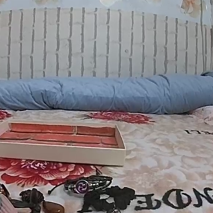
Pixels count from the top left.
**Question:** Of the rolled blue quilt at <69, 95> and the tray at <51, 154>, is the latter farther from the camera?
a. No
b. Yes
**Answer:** a.

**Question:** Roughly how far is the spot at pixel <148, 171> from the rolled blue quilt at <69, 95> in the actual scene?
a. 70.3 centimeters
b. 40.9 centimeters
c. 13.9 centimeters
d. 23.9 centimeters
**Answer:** a.

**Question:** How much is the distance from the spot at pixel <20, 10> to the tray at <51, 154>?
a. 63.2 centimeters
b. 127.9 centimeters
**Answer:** b.

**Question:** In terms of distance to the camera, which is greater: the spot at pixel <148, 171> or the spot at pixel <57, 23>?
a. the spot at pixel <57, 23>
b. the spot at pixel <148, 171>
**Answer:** a.

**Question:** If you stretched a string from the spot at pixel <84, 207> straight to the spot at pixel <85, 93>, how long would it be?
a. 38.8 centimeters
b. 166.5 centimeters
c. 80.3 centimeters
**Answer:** c.

